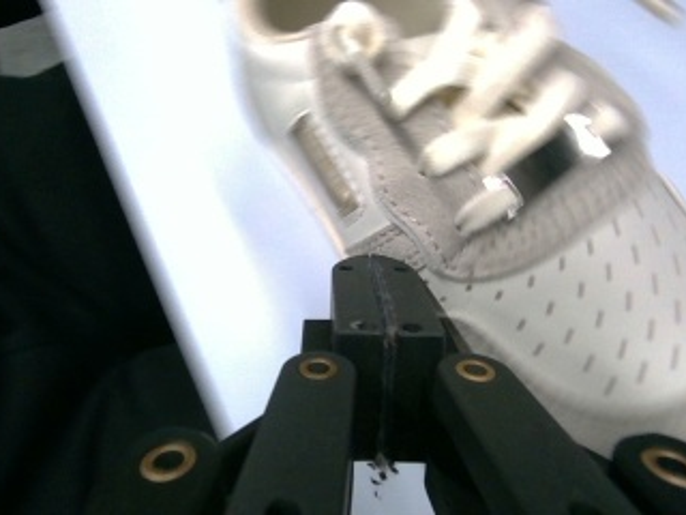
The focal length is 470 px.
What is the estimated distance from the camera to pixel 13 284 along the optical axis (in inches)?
10.10

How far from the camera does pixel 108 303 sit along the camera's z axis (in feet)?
0.885

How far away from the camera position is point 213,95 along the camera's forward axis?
0.592 ft

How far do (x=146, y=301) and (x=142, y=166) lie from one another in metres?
0.128

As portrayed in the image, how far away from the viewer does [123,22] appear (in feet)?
0.683

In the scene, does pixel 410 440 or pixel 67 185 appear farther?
pixel 67 185

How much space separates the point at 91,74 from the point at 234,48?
66 millimetres

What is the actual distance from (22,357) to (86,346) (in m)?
0.031

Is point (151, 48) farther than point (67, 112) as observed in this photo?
No

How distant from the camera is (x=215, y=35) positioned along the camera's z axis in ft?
0.639

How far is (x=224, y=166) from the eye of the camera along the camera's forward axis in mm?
165

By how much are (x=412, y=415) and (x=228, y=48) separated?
16.8 cm

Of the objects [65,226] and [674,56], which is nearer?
[674,56]

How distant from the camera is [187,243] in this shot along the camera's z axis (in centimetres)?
15.4

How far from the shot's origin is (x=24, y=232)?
0.874 ft

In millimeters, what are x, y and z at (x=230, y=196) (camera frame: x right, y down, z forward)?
(-39, -21, 160)

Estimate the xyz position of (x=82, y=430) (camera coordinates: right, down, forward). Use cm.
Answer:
(-12.8, 8.5, 22.2)
